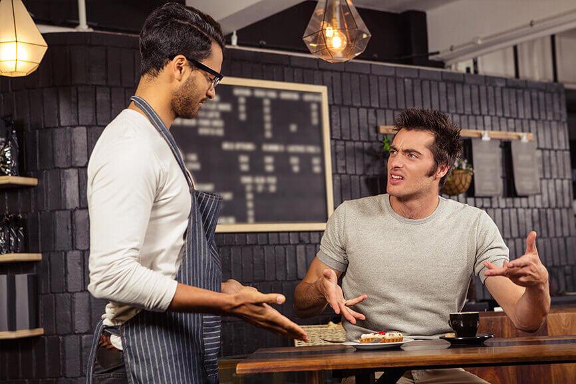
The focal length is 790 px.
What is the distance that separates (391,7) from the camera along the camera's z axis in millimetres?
7414

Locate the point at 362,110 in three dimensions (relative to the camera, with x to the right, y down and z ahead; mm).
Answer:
(619, -683, 6566)

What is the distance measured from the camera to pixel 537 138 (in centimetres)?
767

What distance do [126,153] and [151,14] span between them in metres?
0.45

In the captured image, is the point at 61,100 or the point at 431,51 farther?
the point at 431,51

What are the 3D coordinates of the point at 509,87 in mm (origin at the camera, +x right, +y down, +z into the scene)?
(2129, -1005, 7570)

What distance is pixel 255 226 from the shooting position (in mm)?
5910

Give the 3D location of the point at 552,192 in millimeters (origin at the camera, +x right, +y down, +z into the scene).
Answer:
(2600, 0, 7734)

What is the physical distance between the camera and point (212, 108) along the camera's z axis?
579 centimetres

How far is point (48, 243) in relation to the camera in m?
5.36

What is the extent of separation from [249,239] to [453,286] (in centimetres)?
328

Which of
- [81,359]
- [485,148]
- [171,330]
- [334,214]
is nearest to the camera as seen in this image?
[171,330]

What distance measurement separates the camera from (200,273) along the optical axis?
6.50 feet

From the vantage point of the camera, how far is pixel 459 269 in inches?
109

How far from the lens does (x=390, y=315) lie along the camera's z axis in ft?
9.02

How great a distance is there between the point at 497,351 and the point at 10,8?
12.0 ft

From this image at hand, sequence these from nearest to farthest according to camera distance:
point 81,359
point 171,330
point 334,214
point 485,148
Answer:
point 171,330 → point 334,214 → point 81,359 → point 485,148

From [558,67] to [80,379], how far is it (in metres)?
5.77

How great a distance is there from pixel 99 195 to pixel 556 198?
6720 mm

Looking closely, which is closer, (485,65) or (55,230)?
(55,230)

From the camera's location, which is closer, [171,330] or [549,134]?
[171,330]

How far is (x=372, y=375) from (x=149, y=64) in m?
1.08

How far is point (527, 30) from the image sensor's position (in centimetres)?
673
